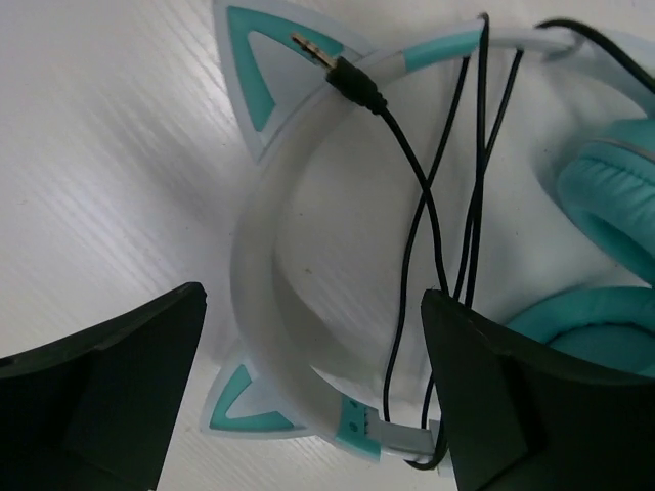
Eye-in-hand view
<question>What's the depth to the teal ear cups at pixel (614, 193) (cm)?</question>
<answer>13.3 centimeters</answer>
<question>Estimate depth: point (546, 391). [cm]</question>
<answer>6.4 centimeters</answer>
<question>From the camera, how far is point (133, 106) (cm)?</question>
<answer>15.0 centimeters</answer>
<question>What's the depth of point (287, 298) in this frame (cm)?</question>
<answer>18.6 centimeters</answer>
